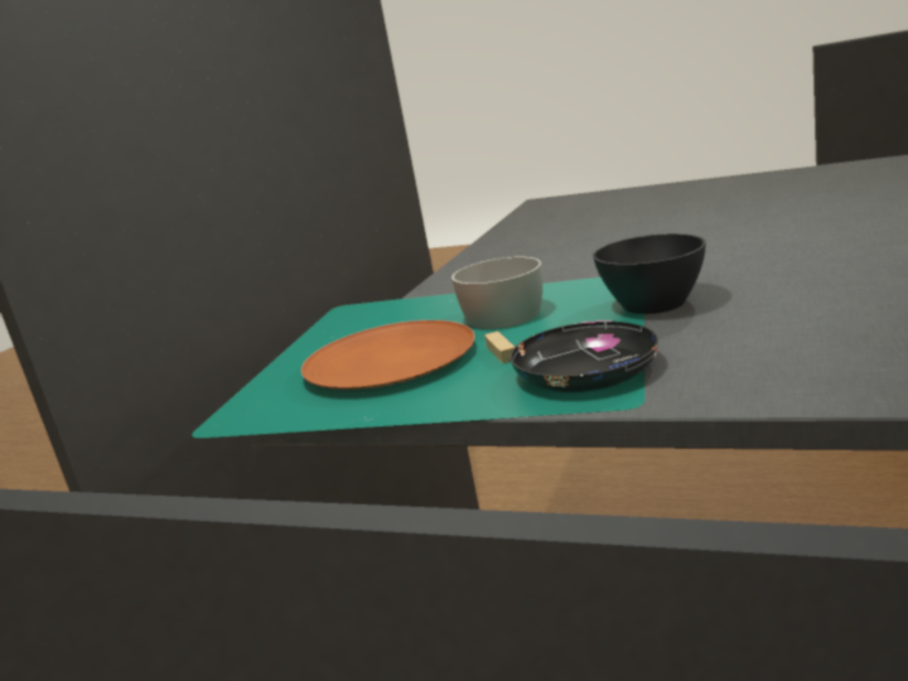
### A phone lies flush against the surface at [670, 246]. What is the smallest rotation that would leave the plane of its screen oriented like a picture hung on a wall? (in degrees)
14 deg.

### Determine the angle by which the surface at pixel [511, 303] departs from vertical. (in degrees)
9 deg.

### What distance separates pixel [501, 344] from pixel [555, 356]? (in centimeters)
6.3cm.

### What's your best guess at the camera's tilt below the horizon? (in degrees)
19 deg.

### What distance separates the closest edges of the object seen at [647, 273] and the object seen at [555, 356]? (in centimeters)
7.0cm.

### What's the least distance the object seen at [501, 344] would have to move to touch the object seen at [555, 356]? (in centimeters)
1.6cm.

